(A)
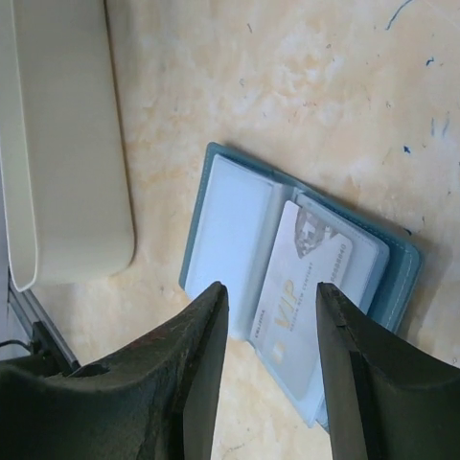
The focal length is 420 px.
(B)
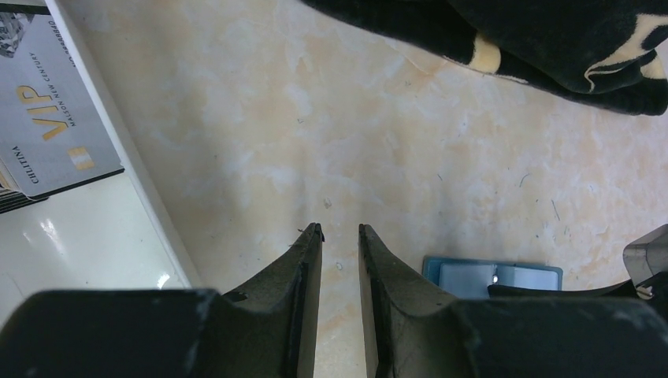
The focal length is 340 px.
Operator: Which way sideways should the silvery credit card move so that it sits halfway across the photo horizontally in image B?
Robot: right
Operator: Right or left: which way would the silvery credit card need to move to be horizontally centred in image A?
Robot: left
